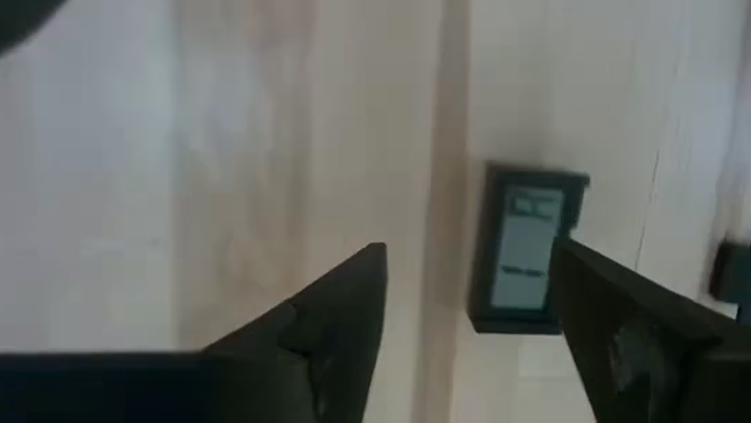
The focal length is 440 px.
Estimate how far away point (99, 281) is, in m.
0.154
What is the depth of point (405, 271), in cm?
16.9
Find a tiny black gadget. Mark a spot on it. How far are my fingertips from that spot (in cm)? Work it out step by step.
Where the fingertips would meet: at (475, 258), depth ≈ 11.0 cm
Tiny black gadget: at (527, 266), depth ≈ 16.2 cm
Forward = object depth - fingertip depth = 16.2 - 11.0 = 5.2 cm
Right of the fingertips ≈ 2.4 cm
Down from the fingertips ≈ 1.2 cm
Total distance = √(forward² + right² + down²) = √(5.2² + 2.4² + 1.2²) = 5.9 cm
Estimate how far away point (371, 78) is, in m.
0.155
